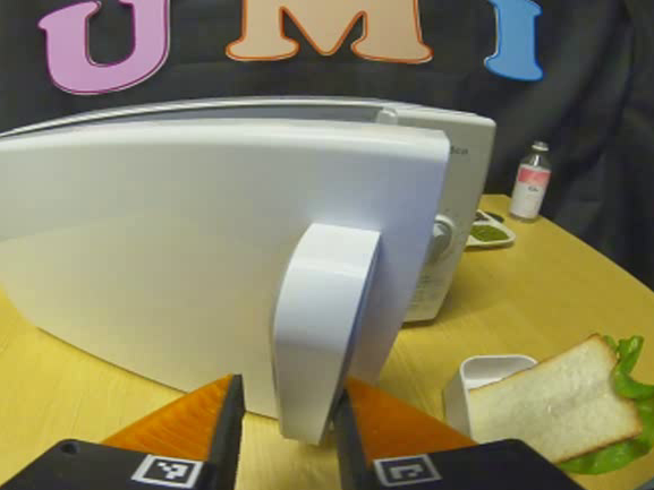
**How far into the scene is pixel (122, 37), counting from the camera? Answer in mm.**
459 mm

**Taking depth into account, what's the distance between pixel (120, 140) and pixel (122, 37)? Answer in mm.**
589 mm

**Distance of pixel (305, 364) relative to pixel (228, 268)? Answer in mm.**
50 mm

